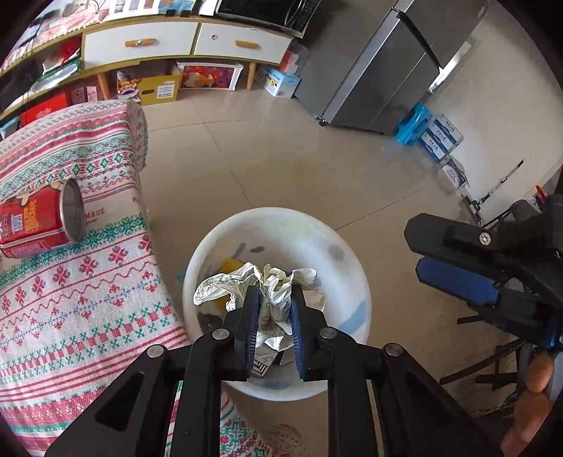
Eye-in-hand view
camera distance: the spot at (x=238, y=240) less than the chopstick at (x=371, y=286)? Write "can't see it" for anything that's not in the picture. can't see it
Point to the grey fridge. Write "can't see it" for anything that's not in the picture. (x=387, y=70)
the spot at (x=203, y=184) or the white bin at (x=345, y=281) nearer to camera
Write "can't see it" for anything that's not in the picture. the white bin at (x=345, y=281)
Need the farther of the spot at (x=161, y=82) and the spot at (x=323, y=283) from the camera. the spot at (x=161, y=82)
Who's closer to the camera, the spot at (x=391, y=177) or the spot at (x=340, y=185)? the spot at (x=340, y=185)
